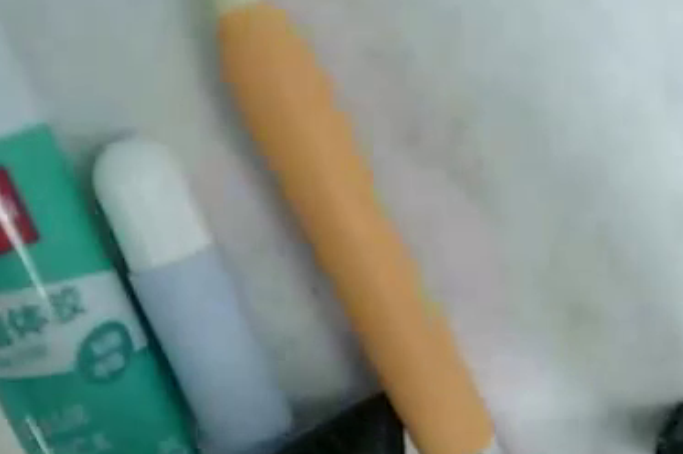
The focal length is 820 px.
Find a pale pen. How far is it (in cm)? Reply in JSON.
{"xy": [195, 291], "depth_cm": 11.2}
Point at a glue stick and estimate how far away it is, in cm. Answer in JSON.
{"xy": [28, 304], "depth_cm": 10.4}
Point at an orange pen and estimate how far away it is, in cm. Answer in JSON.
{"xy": [339, 229], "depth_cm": 11.0}
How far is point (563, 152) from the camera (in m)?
0.111
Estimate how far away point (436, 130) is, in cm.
11.2
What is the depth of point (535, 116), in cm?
11.0
